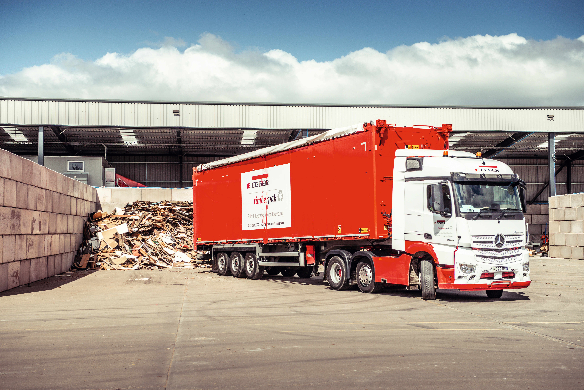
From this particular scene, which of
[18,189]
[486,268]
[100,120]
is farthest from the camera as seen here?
[100,120]

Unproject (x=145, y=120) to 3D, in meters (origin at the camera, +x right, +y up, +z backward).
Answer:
(-9.11, 4.67, -33.09)

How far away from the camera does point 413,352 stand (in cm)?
688

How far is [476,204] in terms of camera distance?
466 inches

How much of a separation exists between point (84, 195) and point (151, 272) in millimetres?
5527

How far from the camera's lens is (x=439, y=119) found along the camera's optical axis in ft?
113

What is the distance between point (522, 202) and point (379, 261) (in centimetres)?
360

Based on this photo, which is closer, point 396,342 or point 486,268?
point 396,342

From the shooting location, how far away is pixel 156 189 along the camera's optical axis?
94.7 ft

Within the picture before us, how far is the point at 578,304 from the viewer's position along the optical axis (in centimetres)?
1186

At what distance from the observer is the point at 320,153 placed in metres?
15.0

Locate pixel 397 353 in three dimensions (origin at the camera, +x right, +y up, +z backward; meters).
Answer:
(1.35, -2.03, -6.80)

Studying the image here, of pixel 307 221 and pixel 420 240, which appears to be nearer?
pixel 420 240

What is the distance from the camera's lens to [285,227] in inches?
653

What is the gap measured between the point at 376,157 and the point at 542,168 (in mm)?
40917

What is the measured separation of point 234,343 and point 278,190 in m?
9.73

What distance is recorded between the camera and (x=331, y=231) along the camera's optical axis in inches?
569

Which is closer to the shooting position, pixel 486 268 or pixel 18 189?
pixel 486 268

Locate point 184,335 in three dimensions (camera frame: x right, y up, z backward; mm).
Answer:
(-1642, -2144, -8109)

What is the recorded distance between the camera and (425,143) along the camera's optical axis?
13742 millimetres

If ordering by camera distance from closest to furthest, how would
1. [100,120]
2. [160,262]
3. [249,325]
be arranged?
[249,325], [160,262], [100,120]

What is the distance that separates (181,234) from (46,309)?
1534 cm

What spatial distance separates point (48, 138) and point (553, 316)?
35.5 metres
